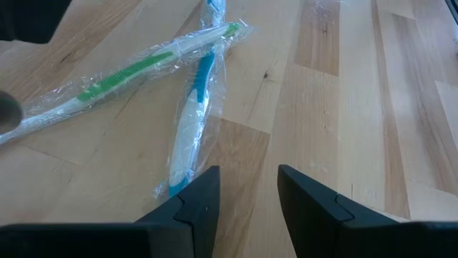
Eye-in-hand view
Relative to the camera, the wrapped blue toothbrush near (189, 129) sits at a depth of 130 mm.
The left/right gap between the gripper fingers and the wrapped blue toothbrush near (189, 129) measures 33 mm left.
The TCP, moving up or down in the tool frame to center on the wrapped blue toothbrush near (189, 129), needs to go 12 mm up.
